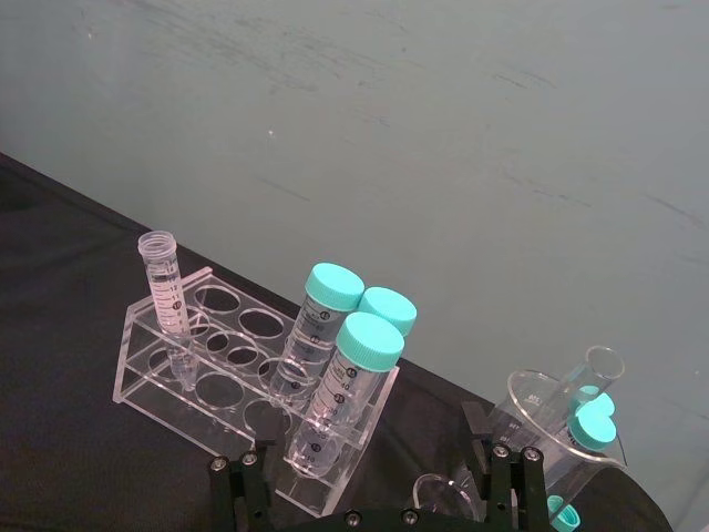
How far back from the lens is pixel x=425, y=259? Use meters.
Approximately 0.77 m
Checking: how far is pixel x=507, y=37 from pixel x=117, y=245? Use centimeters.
Approximately 58 cm
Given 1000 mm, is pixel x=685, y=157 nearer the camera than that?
Yes
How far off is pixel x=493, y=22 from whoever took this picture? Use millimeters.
Approximately 618 mm
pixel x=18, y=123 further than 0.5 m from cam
Yes
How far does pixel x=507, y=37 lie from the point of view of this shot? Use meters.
Approximately 0.62 m
